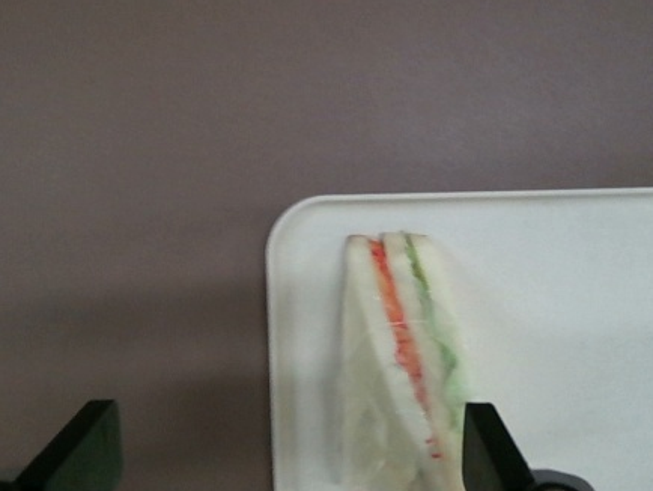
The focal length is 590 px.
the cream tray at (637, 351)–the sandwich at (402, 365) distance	14cm
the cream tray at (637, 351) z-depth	34cm
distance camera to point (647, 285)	34cm
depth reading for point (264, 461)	35cm
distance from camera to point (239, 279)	34cm
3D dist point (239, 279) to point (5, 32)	20cm
